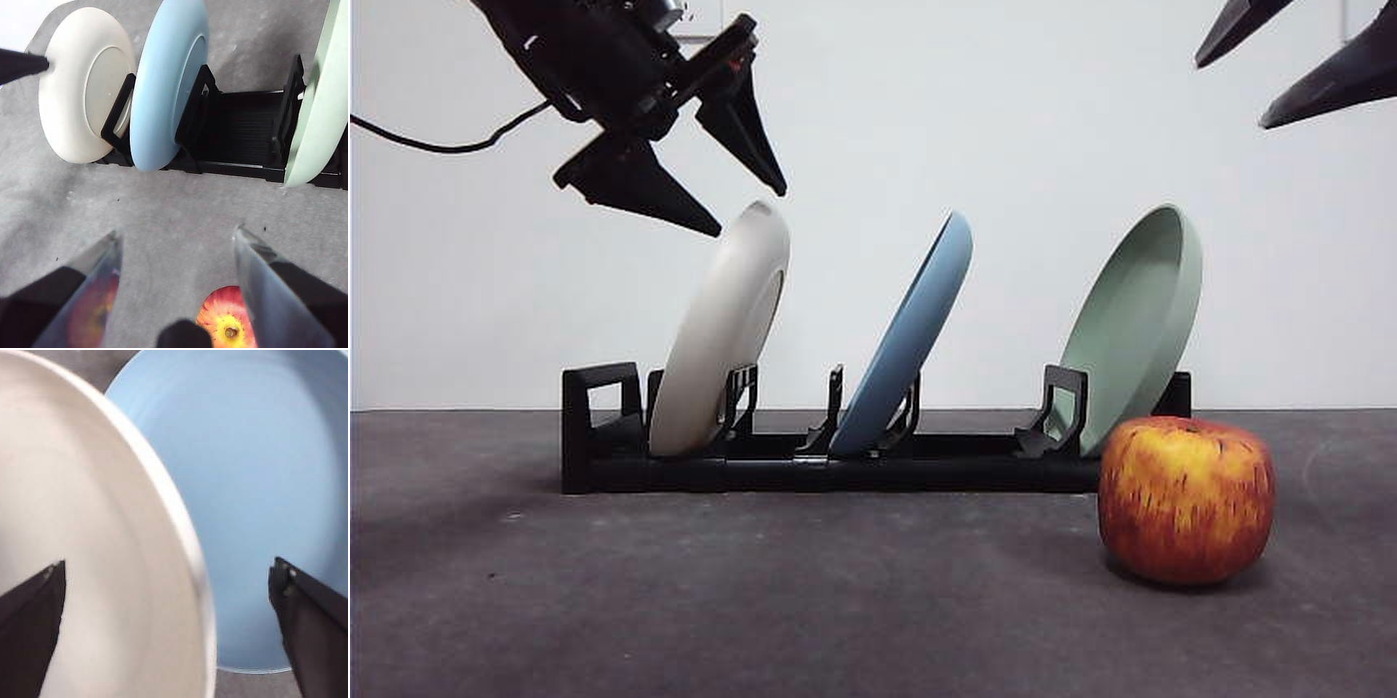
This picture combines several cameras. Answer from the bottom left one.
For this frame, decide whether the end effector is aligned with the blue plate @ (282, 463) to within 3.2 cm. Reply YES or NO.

NO

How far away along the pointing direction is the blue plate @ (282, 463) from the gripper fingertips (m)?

Along the gripper's pointing direction, the blue plate @ (282, 463) lies ahead of the fingertips by 0.131 m.

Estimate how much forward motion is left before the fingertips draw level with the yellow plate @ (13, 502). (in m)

For the fingertips to be even with the yellow plate @ (13, 502), the arm must advance 0.081 m.

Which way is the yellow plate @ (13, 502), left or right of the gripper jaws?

Relative to my fingers, the yellow plate @ (13, 502) is on my left.

